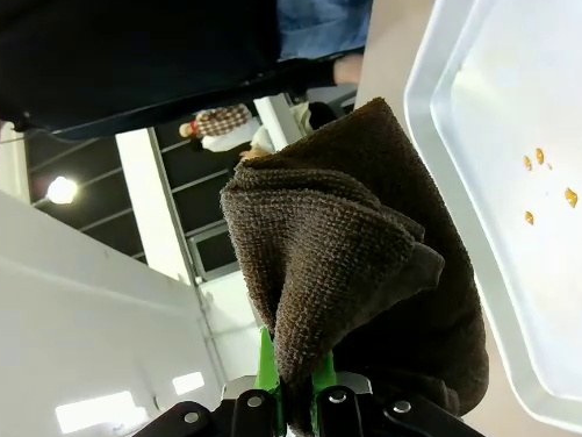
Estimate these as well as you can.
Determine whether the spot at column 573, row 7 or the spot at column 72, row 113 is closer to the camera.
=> It looks like the spot at column 573, row 7 is nearer.
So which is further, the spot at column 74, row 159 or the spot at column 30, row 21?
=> That would be the spot at column 74, row 159.
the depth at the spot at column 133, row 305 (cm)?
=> The camera is 381.3 cm from the spot at column 133, row 305.
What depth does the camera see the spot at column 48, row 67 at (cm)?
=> About 52.9 cm from the camera.
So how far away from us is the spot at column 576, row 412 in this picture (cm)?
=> Looks like 27.7 cm.
